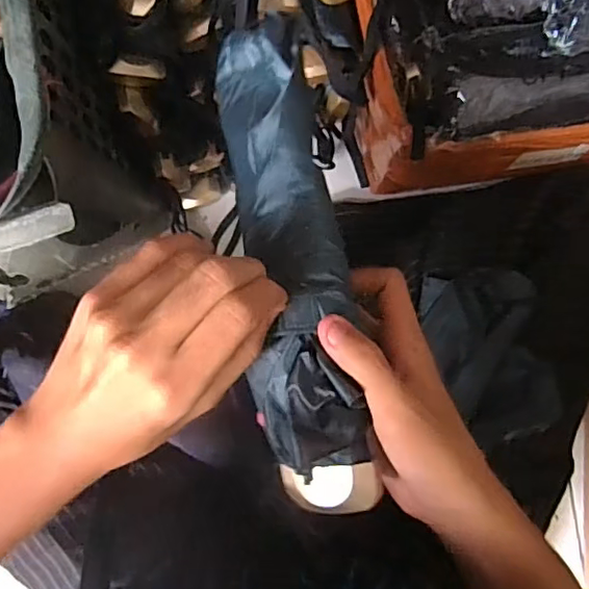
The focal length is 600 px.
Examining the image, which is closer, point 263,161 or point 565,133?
point 263,161

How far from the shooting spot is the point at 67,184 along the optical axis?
36.7 centimetres

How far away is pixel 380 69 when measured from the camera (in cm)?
45.3

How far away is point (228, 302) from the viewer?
0.241 meters

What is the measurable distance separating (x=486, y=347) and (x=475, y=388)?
3.3 cm

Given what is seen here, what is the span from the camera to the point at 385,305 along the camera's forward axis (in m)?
0.316

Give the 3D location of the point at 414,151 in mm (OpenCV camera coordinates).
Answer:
(88, -105, 441)

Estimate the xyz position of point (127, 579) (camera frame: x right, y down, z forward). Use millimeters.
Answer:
(-131, 224, 471)

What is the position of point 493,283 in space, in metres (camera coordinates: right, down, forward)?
(0.155, -0.008, 0.465)

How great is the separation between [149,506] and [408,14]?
0.455 m

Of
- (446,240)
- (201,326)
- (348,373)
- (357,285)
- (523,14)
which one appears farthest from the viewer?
(446,240)

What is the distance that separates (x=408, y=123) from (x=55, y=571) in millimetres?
453

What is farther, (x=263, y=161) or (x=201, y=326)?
(x=263, y=161)

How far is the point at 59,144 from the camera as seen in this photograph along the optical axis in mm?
360

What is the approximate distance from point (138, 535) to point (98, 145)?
1.066ft

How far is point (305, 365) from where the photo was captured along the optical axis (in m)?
0.275

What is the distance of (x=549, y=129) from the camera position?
1.432ft

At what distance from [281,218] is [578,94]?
26.0 cm

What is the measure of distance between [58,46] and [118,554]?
0.393 metres

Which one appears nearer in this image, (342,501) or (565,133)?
(342,501)

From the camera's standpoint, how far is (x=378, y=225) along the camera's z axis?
588 millimetres

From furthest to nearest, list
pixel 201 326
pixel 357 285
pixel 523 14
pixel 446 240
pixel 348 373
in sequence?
pixel 446 240 > pixel 523 14 > pixel 357 285 > pixel 348 373 > pixel 201 326

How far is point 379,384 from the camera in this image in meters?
0.275
